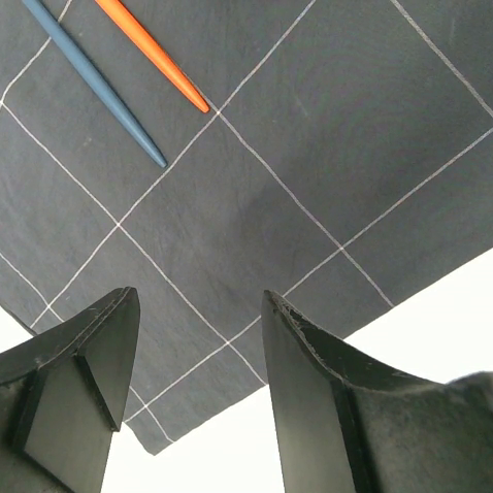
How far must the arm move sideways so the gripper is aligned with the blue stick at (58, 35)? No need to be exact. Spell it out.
Left: eight centimetres

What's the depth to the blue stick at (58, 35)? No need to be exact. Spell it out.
Twenty-one centimetres

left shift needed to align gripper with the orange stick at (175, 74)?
Yes

